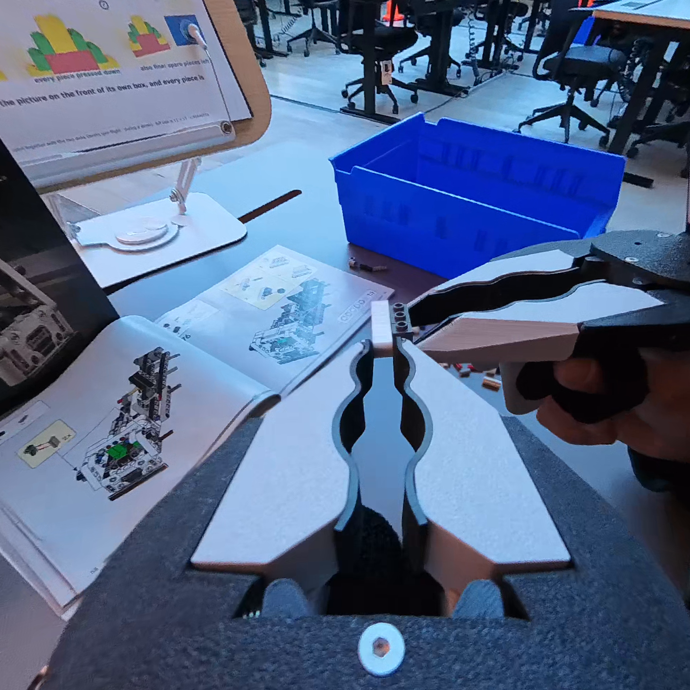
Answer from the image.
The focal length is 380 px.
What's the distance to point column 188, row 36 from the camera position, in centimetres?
43.4
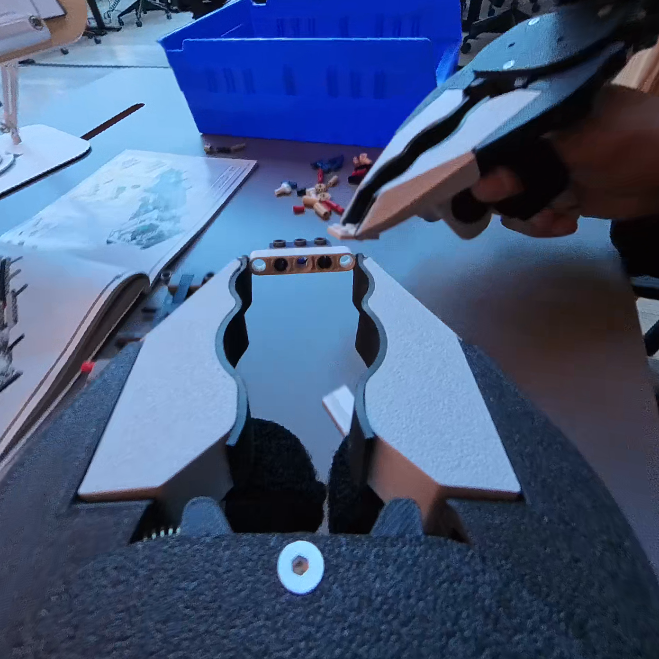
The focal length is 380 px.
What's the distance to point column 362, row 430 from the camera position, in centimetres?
7.5
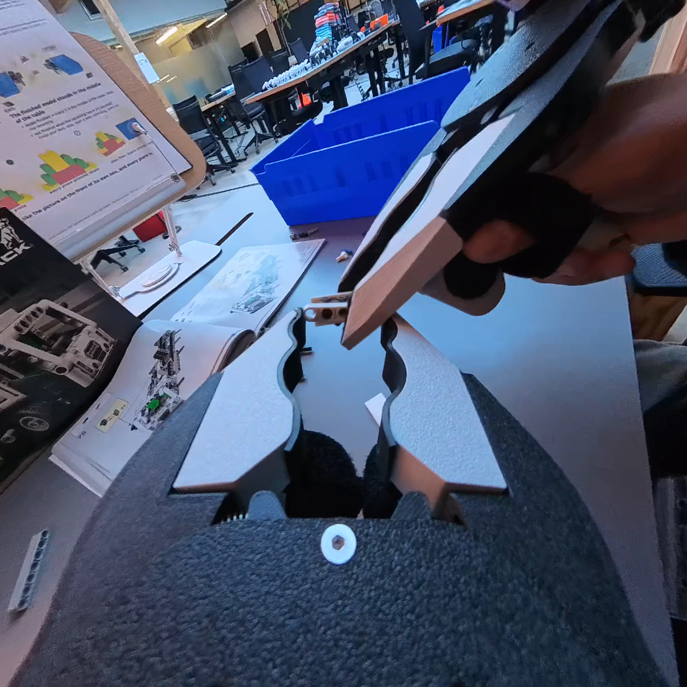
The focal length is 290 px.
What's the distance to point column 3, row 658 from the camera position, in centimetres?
19.3
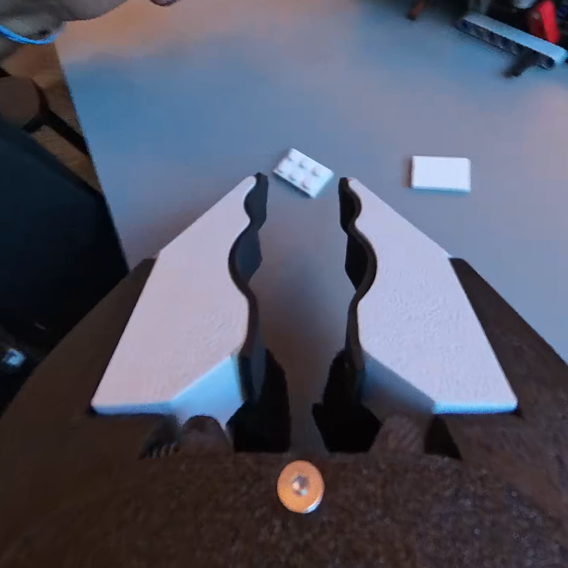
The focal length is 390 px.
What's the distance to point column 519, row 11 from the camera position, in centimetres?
17.0
